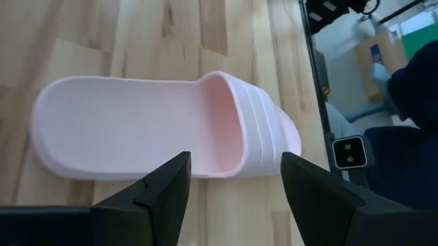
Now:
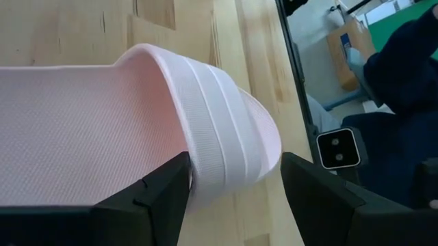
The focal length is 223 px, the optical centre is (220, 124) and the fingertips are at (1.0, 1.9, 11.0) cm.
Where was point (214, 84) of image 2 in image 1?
[259, 102]
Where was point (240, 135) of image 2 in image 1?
[273, 139]
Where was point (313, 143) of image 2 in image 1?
[329, 147]
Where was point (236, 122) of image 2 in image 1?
[271, 130]
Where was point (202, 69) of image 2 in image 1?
[252, 90]
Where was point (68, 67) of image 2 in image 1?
[166, 82]
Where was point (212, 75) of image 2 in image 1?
[258, 95]
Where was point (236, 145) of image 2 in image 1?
[270, 146]
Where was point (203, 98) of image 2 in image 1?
[253, 112]
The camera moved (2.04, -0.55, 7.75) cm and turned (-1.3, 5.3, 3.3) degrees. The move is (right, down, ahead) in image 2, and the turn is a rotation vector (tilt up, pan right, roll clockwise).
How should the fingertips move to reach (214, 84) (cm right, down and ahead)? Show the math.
Same point in image 1: (259, 102)
Lens distortion: small
With the camera's turn undone = (259, 102) rotated by (1.3, -5.3, -3.3) degrees = (237, 96)
Disparity in x = 237 - 214 = 23 px
Pixels from centre = 237 - 220 = 17 px
Depth = (focal length · move right - pixels from centre · move ahead) / disparity = (223 · 2.04 - 17 · 7.75) / 23 = (454.92 - 131.75) / 23 = 323.17 / 23 = 14.1 cm
Right of the camera = (x - centre x) · depth / focal length = (214 - 220) · 14.1 / 223 = -0.4 cm
Down from the camera = (y - centre y) · depth / focal length = (84 - 124) · 14.1 / 223 = -2.5 cm
From the fingertips = (right, down, depth) - fingertips = (-0.4, -2.5, 14.1) - (1.0, 1.9, 11.0) = (-1.4, -4.4, 3.1) cm
Between the fingers? no
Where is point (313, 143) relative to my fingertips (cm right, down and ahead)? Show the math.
Same point in image 1: (329, 147)
Lens distortion: small
With the camera's turn undone = (329, 147) rotated by (1.3, -5.3, -3.3) degrees = (305, 136)
Disparity in x = 305 - 313 = -8 px, too small to triangulate
Depth ≈ 28.4 cm
Right of the camera = (x - centre x) · depth / focal length = (313 - 220) · 28.4 / 223 = 11.8 cm
Down from the camera = (y - centre y) · depth / focal length = (143 - 124) · 28.4 / 223 = 2.4 cm
From the fingertips = (right, down, depth) - fingertips = (11.8, 2.4, 28.4) - (1.0, 1.9, 11.0) = (10.8, 0.5, 17.4) cm
Between the fingers? no
